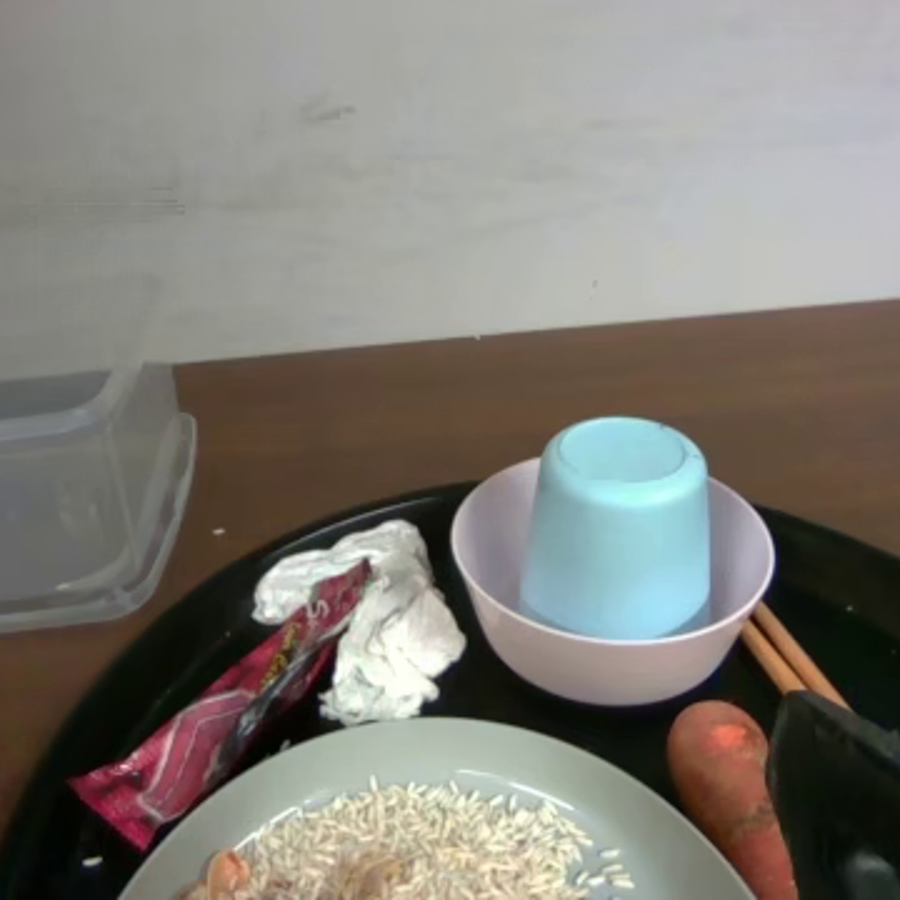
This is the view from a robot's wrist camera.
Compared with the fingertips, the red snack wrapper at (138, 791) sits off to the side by 8.4 cm left.
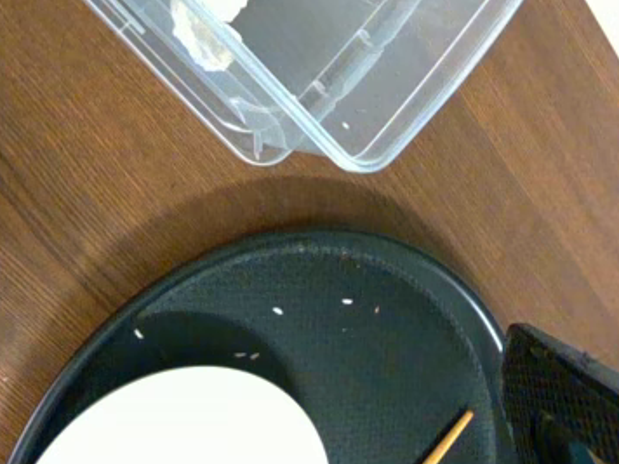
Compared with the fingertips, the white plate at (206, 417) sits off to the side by 1.4 cm left.
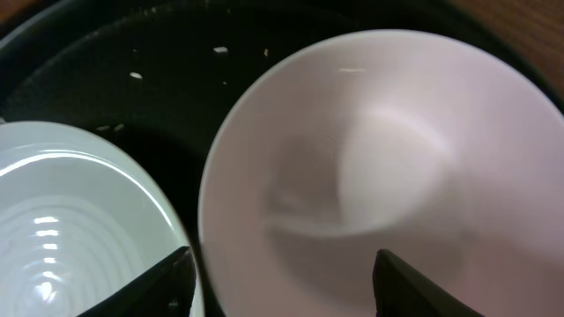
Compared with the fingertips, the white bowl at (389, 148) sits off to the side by 5.2 cm right.
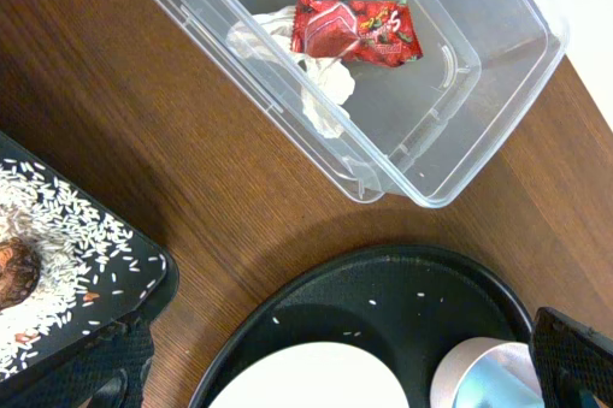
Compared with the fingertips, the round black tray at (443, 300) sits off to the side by 9.4 cm right.
